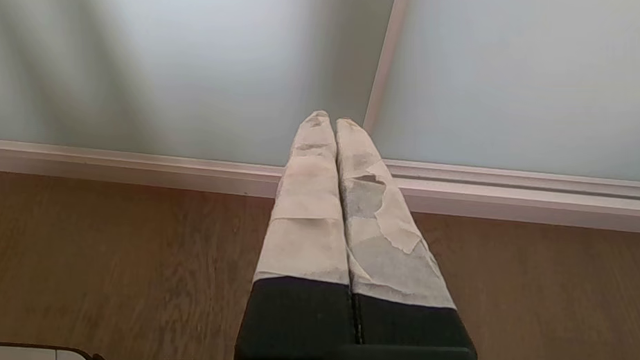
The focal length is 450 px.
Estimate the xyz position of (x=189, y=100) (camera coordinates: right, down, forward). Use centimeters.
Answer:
(-20.3, -12.3, 66.9)

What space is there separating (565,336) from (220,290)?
58.7 cm

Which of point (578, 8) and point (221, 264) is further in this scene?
point (221, 264)

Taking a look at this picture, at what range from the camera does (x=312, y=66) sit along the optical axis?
0.61 m

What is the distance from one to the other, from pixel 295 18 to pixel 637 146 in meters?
0.59

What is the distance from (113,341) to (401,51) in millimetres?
615

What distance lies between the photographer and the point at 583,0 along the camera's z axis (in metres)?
0.52

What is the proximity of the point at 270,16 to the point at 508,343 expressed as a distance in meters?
0.65

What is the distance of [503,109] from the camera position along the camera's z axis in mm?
673

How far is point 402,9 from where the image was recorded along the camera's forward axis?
526 mm

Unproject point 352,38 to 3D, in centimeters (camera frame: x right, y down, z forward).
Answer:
(3.9, -18.1, 56.5)

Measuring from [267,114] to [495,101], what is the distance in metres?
0.34

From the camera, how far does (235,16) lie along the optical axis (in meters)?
0.54

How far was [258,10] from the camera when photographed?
0.53 m

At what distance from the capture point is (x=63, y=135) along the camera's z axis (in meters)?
0.76

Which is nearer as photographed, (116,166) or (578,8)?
(578,8)

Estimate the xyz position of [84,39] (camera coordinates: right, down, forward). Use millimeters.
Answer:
(-323, -192, 574)

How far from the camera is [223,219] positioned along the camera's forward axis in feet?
2.70

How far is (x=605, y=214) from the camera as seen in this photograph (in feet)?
2.87

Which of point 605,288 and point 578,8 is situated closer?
point 578,8

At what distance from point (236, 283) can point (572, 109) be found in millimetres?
592
